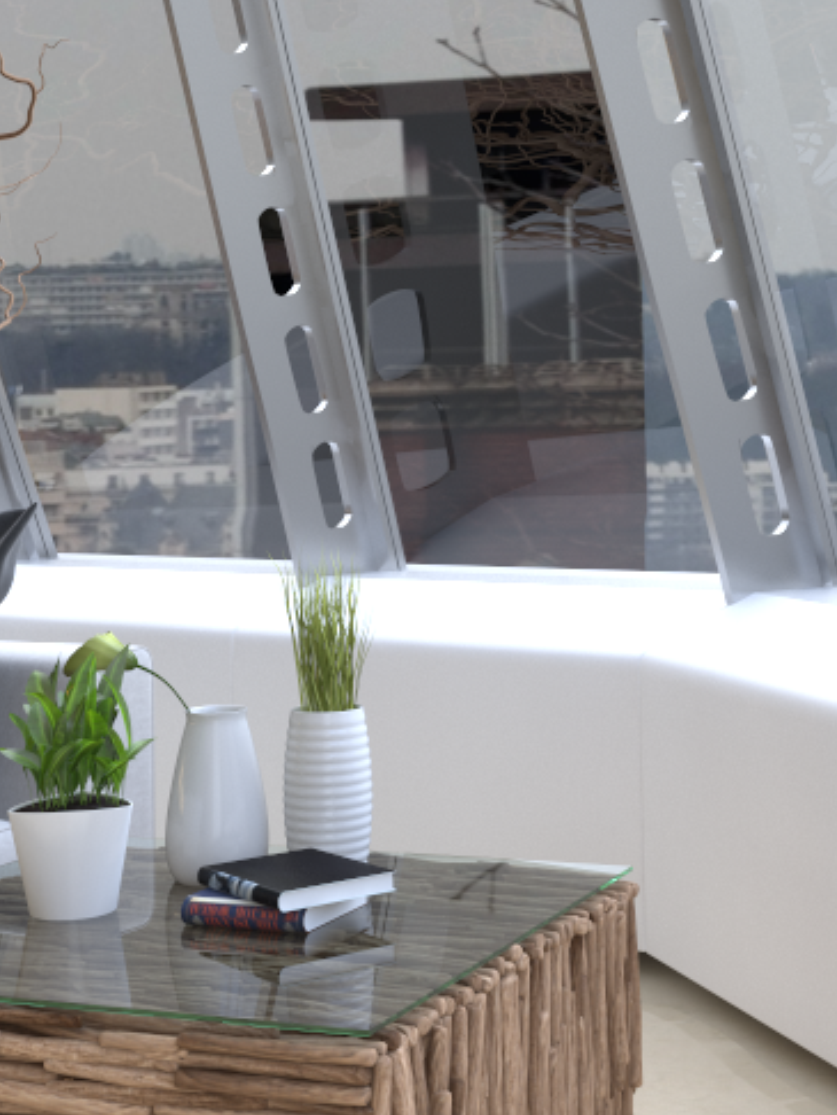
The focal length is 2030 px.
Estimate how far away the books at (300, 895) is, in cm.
279.8
